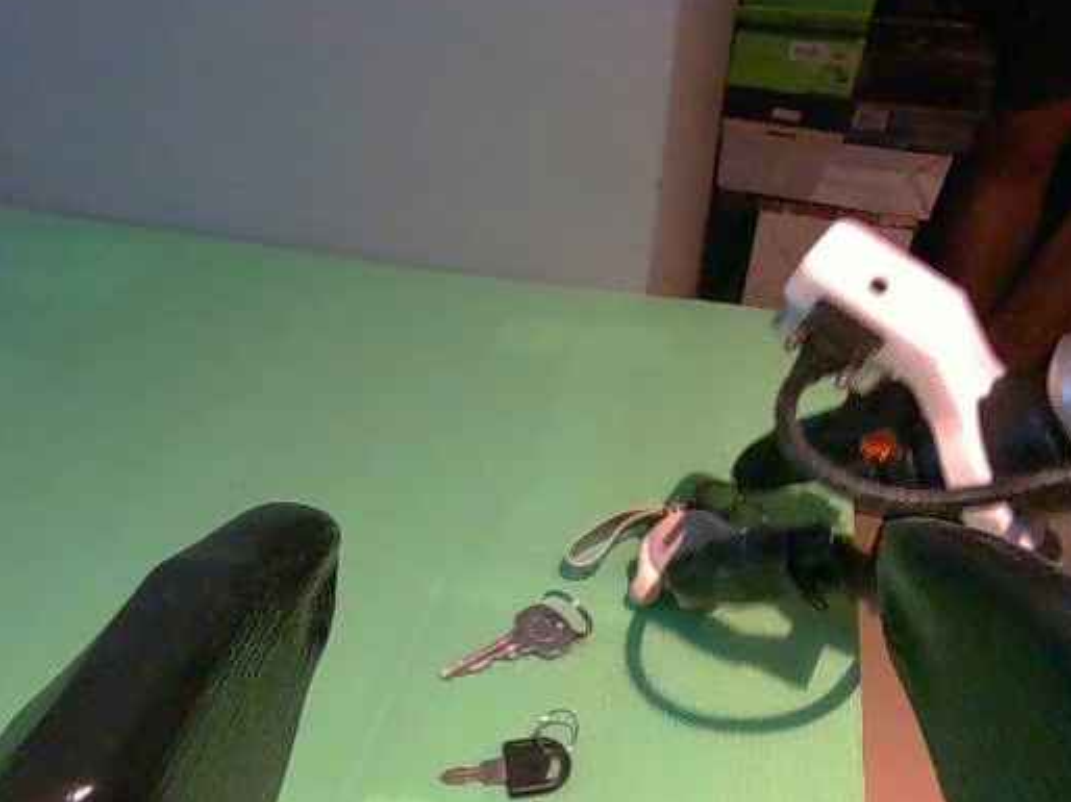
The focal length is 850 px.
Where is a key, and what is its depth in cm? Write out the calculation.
Position in the image: (532, 767)
Edges: (440, 775), (568, 762)
Size in pixels = sqrt((568 - 440)^2 + (775 - 762)^2) = 129 px
Real size: about 4.2 cm
Distance = focal length * real size / size in pixels = 850 * 4.2 / 129 = 27.7 cm
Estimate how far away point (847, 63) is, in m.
0.879
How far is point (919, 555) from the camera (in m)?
0.093
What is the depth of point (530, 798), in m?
0.266
